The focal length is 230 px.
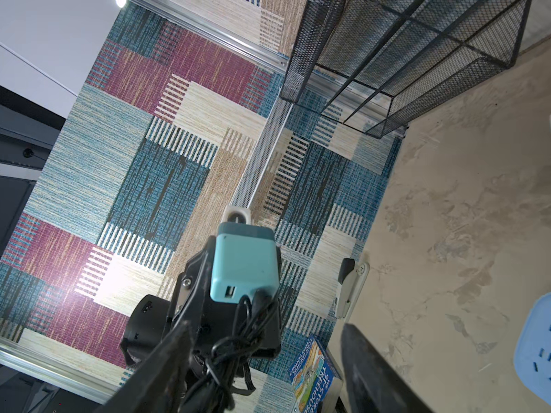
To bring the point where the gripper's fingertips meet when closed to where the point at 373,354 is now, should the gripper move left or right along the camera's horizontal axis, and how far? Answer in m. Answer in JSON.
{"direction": "right", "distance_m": 0.036}

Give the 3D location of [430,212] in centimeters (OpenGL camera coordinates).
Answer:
(31.3, -1.1, -48.9)

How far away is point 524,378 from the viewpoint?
0.811ft

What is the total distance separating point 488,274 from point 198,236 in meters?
0.638

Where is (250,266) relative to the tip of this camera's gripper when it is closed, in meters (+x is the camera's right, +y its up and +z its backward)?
(-0.011, 0.017, -0.040)

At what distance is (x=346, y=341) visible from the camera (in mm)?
91

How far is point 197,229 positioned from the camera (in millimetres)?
692

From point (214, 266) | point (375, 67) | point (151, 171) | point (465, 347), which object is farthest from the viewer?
point (151, 171)

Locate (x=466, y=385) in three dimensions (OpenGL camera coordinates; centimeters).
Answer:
(24.5, -21.6, -31.4)

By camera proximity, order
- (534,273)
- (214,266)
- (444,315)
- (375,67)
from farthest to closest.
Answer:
(375,67) → (444,315) → (534,273) → (214,266)

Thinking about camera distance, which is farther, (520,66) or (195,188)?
(195,188)

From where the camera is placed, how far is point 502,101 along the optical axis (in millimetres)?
429

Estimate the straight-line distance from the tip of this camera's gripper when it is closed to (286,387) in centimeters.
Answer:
78.1

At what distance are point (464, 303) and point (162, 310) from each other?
1.376ft

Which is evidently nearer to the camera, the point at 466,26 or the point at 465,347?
the point at 465,347

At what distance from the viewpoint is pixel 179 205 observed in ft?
2.251

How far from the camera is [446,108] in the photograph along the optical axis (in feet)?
1.876

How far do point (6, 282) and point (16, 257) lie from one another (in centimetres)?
7.0

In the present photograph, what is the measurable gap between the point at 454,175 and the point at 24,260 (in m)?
1.089

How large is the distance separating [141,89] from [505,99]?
2.817 feet

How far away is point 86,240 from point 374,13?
0.895 meters

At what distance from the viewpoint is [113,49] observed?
2.180ft

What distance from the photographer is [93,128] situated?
2.141 ft

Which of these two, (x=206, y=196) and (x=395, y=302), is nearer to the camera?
(x=395, y=302)

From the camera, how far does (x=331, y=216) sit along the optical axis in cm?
74.8

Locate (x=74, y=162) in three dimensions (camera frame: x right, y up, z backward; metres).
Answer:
(-0.585, 0.119, -0.644)

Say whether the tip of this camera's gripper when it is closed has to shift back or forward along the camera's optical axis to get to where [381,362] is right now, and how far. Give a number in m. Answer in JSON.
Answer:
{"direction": "back", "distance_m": 0.020}
